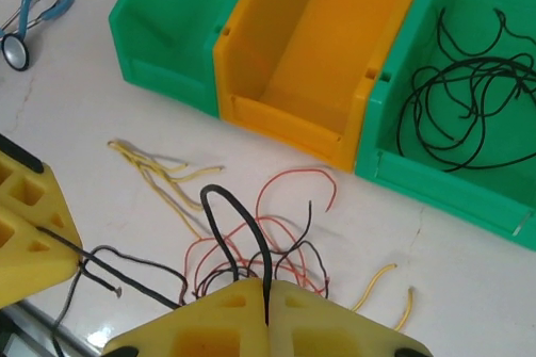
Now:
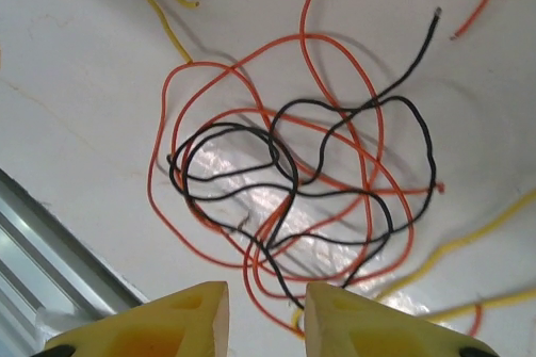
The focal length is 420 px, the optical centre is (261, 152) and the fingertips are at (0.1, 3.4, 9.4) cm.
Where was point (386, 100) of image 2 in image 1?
[300, 244]
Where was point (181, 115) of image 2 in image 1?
[198, 267]
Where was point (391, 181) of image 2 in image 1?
[313, 286]
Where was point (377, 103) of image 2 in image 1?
[297, 246]
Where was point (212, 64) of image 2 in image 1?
[213, 238]
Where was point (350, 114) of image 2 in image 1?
[286, 254]
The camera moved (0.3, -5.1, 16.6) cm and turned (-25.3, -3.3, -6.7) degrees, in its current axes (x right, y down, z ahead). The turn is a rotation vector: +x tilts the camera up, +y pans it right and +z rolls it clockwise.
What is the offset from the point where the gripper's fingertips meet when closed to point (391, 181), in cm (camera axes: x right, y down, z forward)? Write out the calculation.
In image 1: (313, 286)
Lens distortion: small
Without the rotation = (313, 286) rotated by (25.3, 3.3, 6.7) degrees = (331, 103)
Shift in y = 103 − 181 = -78 px
Pixels from centre = 103 − 152 = -49 px
Depth = (focal length × move down − pixels from centre × move ahead) ÷ shift = (420 × (-5.1) − (-49) × 16.6) ÷ (-78) = (-2142 − (-813.4)) ÷ (-78) = -1328.6 ÷ (-78) = 17.0 cm
Right of the camera = (x − centre x) × depth ÷ focal length = (391 − 261) × 17.0 ÷ 420 = 5.3 cm
Down from the camera = (y − centre y) × depth ÷ focal length = (181 − 152) × 17.0 ÷ 420 = 1.2 cm
From the fingertips = (right, down, depth) − fingertips = (5.3, 1.2, 17.0) − (0.1, 3.4, 9.4) = (5.2, -2.2, 7.6) cm
Between the fingers? no
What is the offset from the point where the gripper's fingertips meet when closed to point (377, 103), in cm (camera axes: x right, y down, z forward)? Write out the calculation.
In image 1: (297, 246)
Lens distortion: small
Without the rotation = (297, 246) rotated by (25.3, 3.3, 6.7) degrees = (321, 63)
Shift in x = 321 − 377 = -56 px
Pixels from centre = 321 − 261 = 60 px
Depth = (focal length × move right − pixels from centre × move ahead) ÷ shift = (420 × 0.3 − 60 × 16.6) ÷ (-56) = (126 − 996) ÷ (-56) = -870 ÷ (-56) = 15.5 cm
Right of the camera = (x − centre x) × depth ÷ focal length = (377 − 261) × 15.5 ÷ 420 = 4.3 cm
Down from the camera = (y − centre y) × depth ÷ focal length = (103 − 152) × 15.5 ÷ 420 = -1.8 cm
From the fingertips = (right, down, depth) − fingertips = (4.3, -1.8, 15.5) − (0.1, 3.4, 9.4) = (4.2, -5.2, 6.1) cm
Between the fingers? no
